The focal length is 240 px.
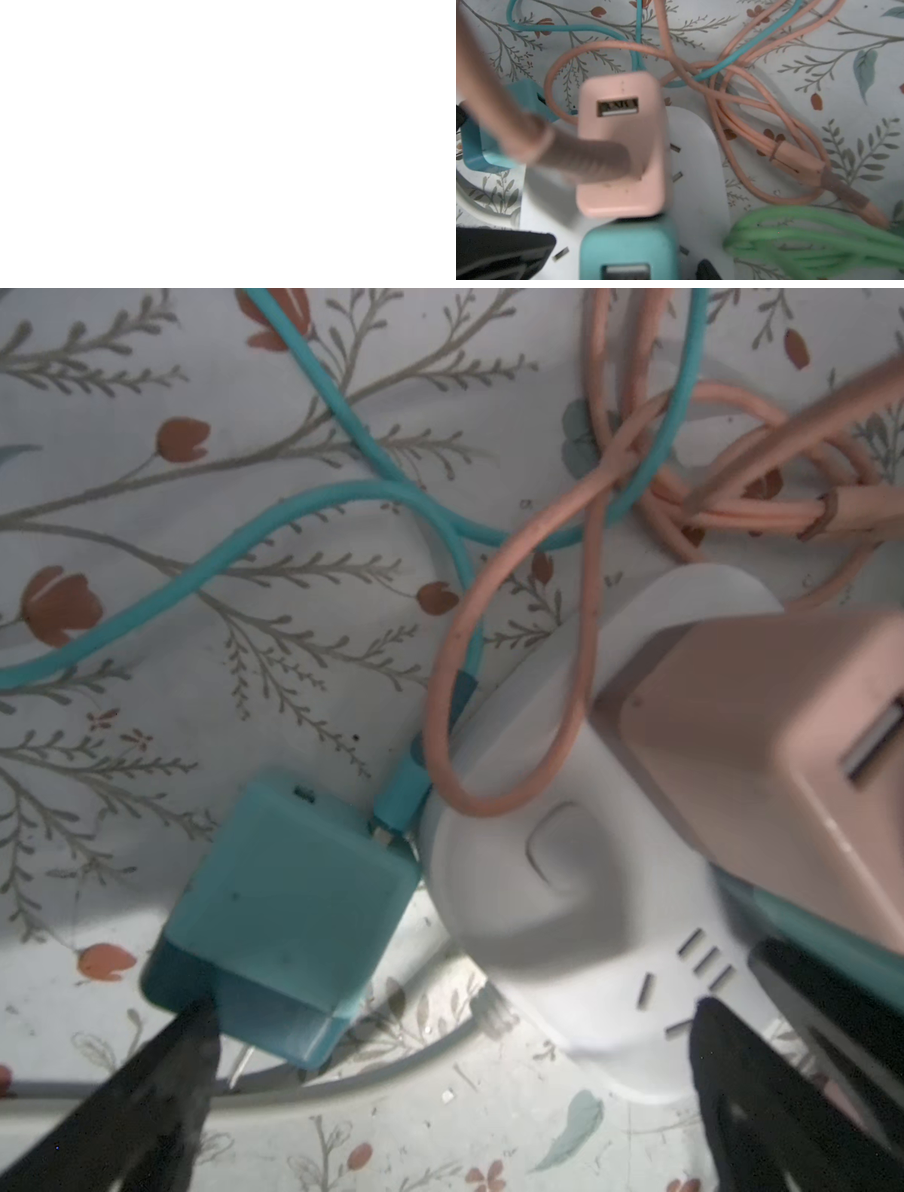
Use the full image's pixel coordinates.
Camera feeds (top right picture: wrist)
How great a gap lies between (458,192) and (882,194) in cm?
24.6

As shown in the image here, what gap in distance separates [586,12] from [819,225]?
7.61 inches

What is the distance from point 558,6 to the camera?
0.549 ft

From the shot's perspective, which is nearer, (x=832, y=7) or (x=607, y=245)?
(x=607, y=245)

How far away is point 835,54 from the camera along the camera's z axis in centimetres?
15.6

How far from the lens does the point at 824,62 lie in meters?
0.155

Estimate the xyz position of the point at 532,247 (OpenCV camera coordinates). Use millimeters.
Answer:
(-48, 33, 72)

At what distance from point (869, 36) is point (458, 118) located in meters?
0.243

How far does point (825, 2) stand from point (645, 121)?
16.2 centimetres

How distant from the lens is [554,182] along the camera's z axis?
0.356 ft

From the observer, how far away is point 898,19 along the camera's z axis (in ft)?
0.528

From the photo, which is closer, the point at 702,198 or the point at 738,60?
the point at 702,198

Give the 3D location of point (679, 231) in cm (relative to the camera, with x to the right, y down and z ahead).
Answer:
(-0.1, 3.7, 10.3)

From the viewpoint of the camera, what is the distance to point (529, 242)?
0.072 m

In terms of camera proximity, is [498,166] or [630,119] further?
[498,166]

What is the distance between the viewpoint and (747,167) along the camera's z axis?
0.141 m

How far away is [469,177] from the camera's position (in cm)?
13.9
